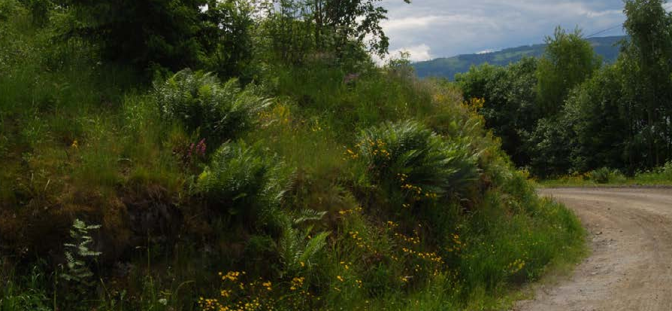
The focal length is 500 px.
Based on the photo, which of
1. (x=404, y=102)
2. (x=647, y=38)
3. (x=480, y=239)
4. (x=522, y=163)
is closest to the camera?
(x=480, y=239)

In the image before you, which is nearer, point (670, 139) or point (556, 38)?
point (670, 139)

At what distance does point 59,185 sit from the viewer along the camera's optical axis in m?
5.41

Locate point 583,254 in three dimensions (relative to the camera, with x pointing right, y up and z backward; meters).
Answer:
(5.02, -2.00, -10.27)

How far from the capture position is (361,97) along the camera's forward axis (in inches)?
457

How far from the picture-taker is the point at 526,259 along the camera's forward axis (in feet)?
29.2

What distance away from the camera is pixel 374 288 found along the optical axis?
22.4 ft

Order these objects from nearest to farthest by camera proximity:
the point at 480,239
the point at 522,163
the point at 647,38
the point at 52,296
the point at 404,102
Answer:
the point at 52,296, the point at 480,239, the point at 404,102, the point at 647,38, the point at 522,163

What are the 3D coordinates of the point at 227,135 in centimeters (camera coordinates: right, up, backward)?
(-163, 29, -746)

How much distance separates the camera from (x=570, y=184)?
2831cm

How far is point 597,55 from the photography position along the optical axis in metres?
54.9

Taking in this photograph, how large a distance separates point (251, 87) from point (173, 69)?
1.67 metres

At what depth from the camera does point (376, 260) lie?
7.21 metres

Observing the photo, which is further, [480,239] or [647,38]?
[647,38]

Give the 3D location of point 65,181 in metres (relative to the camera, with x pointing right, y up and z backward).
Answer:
(-3.01, -0.28, -5.49)

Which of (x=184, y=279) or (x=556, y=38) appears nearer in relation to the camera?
(x=184, y=279)

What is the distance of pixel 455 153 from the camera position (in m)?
9.69

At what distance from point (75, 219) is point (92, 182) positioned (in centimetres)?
62

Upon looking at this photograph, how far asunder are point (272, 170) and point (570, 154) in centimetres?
4115

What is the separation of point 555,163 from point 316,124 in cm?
3883

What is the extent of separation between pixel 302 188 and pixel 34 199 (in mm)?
3579

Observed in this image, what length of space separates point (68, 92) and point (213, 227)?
346 cm

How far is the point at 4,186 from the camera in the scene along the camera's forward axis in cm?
520
